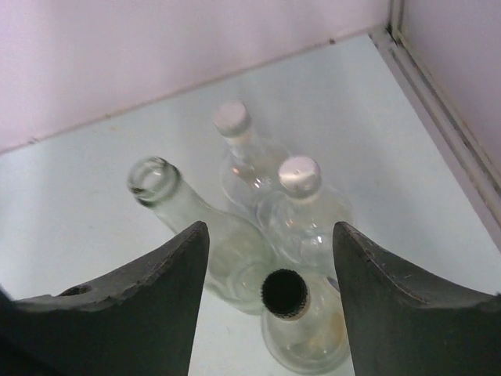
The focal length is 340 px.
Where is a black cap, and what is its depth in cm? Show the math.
Location: (285, 293)
Opposite edges: (284, 269), (284, 317)
Size in pixels = 317 − 269 = 48 px
Physical size ≈ 2.8 cm
Distance from the camera = focal length × physical size ÷ size in pixels = 340 × 2.8 ÷ 48 = 19.8 cm
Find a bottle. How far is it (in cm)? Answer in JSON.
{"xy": [303, 324], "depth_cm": 22.1}
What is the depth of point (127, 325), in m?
0.070
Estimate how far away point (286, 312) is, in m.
0.197
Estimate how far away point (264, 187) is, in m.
0.381
